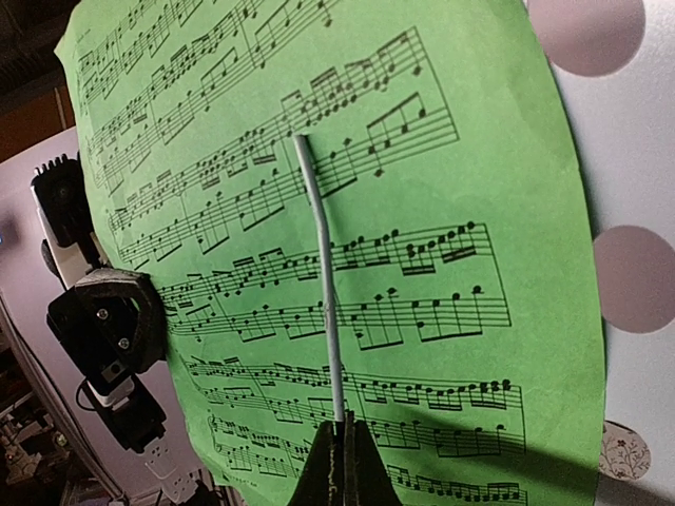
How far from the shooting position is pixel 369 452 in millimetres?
73

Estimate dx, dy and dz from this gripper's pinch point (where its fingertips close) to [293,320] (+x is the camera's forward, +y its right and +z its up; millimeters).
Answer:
(11, -15, 32)

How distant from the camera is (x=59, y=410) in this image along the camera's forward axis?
631 millimetres

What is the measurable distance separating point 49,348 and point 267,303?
869 millimetres

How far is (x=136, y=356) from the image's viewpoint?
171mm

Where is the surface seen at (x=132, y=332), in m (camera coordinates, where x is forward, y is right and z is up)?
(0.180, -0.119, -0.047)

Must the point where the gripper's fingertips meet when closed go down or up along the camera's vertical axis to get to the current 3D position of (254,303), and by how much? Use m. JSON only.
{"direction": "up", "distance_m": 0.036}

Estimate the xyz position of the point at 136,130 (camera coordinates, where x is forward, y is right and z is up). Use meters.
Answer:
(0.122, -0.081, 0.048)

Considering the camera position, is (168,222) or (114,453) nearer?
(168,222)

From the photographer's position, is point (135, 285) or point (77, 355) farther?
point (77, 355)

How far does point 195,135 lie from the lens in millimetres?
103

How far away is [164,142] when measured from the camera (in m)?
0.11

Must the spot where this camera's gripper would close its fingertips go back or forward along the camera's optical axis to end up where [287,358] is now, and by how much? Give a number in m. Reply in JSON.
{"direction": "forward", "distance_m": 0.019}

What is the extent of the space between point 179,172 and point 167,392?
84.5cm

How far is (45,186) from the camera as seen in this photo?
0.532ft

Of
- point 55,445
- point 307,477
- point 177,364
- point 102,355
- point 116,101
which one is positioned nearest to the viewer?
point 307,477

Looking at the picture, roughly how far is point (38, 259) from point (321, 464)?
2.859 ft

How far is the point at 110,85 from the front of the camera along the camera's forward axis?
4.92 inches

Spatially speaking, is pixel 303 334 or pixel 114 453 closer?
pixel 303 334

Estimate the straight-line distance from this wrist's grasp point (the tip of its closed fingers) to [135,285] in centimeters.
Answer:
11.0

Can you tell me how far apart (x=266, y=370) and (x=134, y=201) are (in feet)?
0.29

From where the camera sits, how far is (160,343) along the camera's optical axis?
0.548 feet

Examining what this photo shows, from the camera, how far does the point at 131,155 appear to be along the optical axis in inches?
5.02

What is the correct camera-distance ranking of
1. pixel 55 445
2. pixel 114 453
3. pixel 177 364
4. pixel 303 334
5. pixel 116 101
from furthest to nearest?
pixel 55 445 → pixel 114 453 → pixel 177 364 → pixel 116 101 → pixel 303 334

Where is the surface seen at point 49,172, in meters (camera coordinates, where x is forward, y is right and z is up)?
(0.163, -0.174, 0.047)

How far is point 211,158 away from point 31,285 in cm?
84.3

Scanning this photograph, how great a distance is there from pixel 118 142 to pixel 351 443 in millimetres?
145
